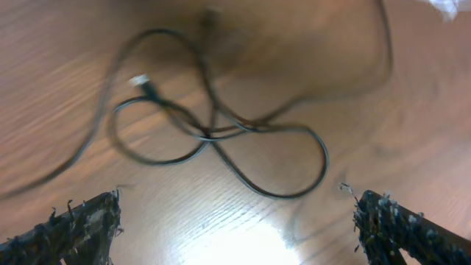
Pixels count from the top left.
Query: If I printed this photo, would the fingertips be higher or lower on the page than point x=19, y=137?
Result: The fingertips are lower in the photo.
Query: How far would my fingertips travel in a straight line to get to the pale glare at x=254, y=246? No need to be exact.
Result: 24cm from the fingertips.
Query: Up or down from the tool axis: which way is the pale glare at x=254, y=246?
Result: Move down.
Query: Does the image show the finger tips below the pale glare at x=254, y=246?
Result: No.
